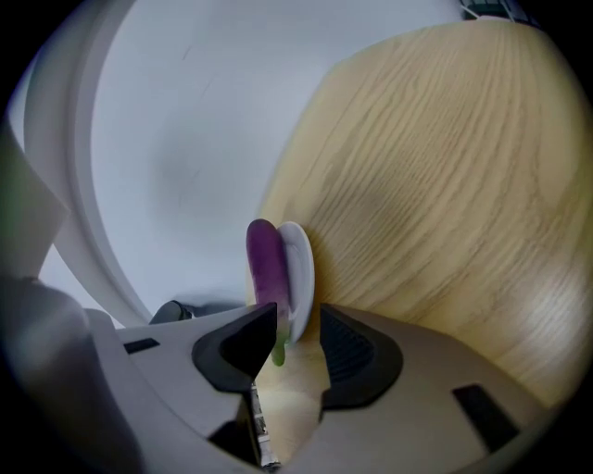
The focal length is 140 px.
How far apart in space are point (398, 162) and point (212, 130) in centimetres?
38.4

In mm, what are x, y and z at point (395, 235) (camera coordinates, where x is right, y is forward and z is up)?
(62, 78, 0)

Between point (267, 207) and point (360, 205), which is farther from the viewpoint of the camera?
point (267, 207)

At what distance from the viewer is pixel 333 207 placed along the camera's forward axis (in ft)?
0.442

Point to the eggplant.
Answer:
(266, 264)

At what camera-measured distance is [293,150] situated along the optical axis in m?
0.265

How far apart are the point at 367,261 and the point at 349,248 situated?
0.065ft

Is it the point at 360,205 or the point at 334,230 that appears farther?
the point at 334,230

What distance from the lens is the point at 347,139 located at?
5.19 inches

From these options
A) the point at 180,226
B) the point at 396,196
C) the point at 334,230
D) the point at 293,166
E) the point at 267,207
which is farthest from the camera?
the point at 180,226

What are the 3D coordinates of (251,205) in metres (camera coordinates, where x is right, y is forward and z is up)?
(-0.145, 0.421, 0.098)

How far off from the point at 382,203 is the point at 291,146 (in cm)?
26.9

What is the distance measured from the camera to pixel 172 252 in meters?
0.441

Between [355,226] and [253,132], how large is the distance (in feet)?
1.126

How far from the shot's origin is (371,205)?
0.099 meters

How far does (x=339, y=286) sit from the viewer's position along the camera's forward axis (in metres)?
0.109

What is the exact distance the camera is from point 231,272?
0.608 m

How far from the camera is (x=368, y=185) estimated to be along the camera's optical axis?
0.104 meters
